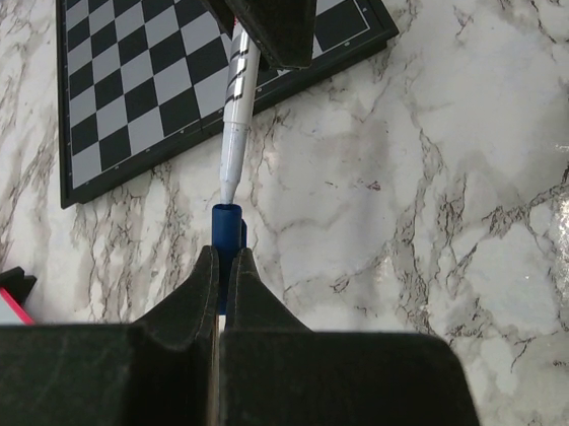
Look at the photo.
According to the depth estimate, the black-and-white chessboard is 37.5 centimetres from the camera.
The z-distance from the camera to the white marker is 13.2 centimetres.
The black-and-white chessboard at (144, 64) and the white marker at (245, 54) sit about 27.5 centimetres from each other.
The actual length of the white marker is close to 5.8 centimetres.
